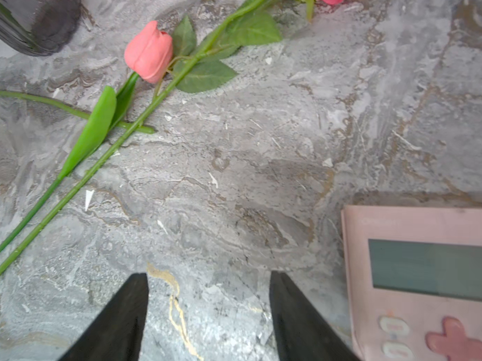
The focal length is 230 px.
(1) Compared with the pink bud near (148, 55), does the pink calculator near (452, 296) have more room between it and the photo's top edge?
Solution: yes
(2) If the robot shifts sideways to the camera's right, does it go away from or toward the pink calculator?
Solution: toward
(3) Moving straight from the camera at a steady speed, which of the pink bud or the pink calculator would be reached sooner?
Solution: the pink calculator
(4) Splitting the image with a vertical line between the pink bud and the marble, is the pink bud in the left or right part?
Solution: left
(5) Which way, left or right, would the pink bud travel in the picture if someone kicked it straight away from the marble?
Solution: left
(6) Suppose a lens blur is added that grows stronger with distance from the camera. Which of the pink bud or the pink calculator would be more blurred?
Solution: the pink bud
